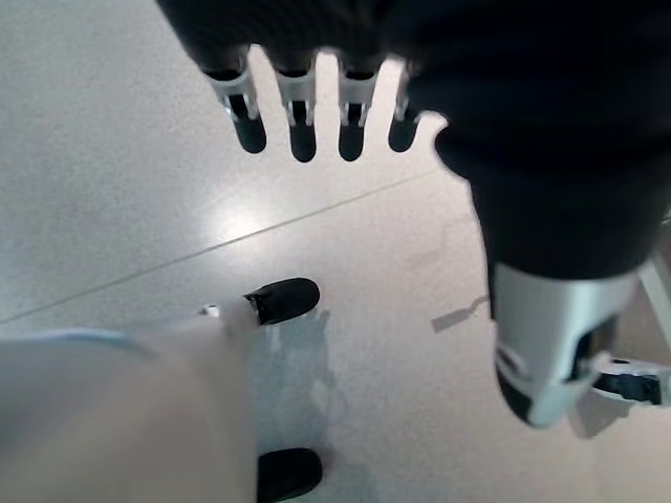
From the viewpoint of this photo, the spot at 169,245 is 0.562 meters away.
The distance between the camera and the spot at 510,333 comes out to 0.127 meters.
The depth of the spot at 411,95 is 0.093 meters.
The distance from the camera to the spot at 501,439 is 0.639 meters.
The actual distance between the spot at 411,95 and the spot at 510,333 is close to 0.094 meters.
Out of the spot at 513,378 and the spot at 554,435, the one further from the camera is the spot at 554,435.
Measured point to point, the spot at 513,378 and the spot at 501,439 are 0.626 meters apart.
